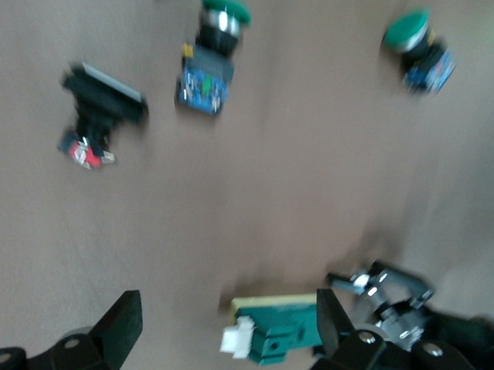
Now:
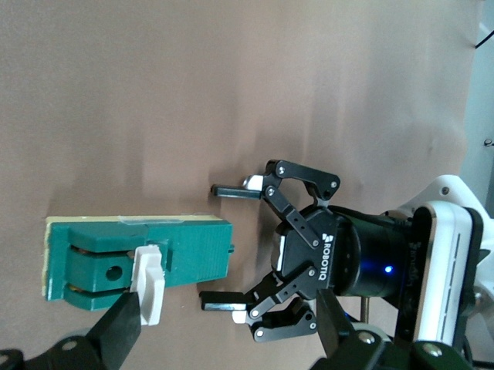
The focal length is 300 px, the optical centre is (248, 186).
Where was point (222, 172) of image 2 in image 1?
[335, 262]
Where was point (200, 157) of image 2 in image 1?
[321, 254]
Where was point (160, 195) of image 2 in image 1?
[293, 281]
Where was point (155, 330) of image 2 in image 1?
[281, 366]
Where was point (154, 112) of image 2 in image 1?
[295, 230]
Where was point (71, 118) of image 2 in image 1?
[248, 242]
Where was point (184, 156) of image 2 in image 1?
[311, 255]
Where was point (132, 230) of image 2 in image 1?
[283, 318]
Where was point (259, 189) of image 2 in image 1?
[363, 285]
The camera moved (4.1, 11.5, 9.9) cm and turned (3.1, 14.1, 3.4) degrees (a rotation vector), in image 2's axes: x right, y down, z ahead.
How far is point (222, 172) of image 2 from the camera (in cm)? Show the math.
In image 1: (335, 262)
Lens distortion: small
Without the rotation = (335, 262) rotated by (-3.1, -14.1, -3.4) degrees = (264, 273)
Parallax in y = 273 - 172 = 101 px
Pixels from centre = 273 - 186 = 87 px
Depth = (focal length * move down - pixels from centre * move ahead) / parallax = (300 * 11.5 - 87 * 9.9) / 101 = (3450 - 861.3) / 101 = 2588.7 / 101 = 25.6 cm
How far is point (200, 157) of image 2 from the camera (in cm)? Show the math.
In image 1: (321, 254)
Lens distortion: small
Without the rotation = (321, 254) rotated by (-3.1, -14.1, -3.4) degrees = (251, 267)
Parallax in y = 267 - 157 = 110 px
Pixels from centre = 267 - 186 = 81 px
Depth = (focal length * move down - pixels from centre * move ahead) / parallax = (300 * 11.5 - 81 * 9.9) / 110 = (3450 - 801.9) / 110 = 2648.1 / 110 = 24.1 cm
